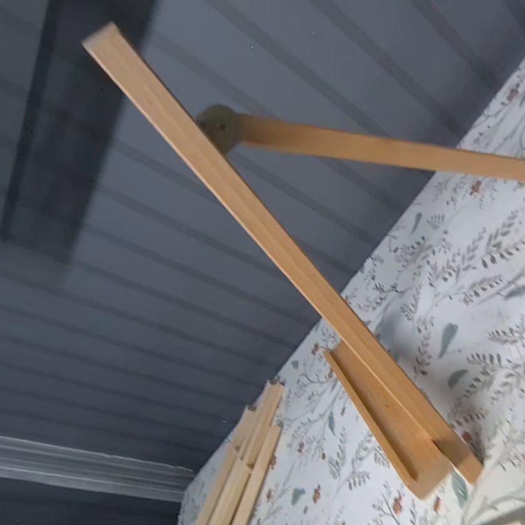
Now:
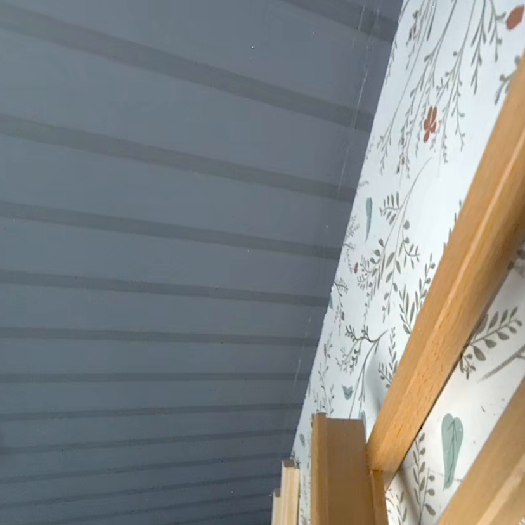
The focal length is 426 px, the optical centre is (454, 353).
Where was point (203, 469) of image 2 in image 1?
[190, 369]
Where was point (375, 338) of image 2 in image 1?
[399, 287]
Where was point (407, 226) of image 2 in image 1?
[442, 231]
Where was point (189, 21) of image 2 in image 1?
[356, 86]
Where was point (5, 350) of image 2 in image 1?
[122, 217]
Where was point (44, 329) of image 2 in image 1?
[158, 213]
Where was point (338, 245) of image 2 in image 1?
[374, 234]
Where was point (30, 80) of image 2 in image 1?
[257, 79]
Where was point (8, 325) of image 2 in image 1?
[138, 201]
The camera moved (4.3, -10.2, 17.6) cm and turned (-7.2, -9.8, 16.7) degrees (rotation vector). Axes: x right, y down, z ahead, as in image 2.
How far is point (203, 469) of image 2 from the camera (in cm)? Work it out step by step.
In image 1: (190, 369)
Lens distortion: small, but non-square pixels can throw off triangulation
Depth by eye: about 54.4 cm
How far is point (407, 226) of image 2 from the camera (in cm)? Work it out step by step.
In image 1: (442, 231)
Lens distortion: small, but non-square pixels can throw off triangulation
Depth by eye: about 22.1 cm
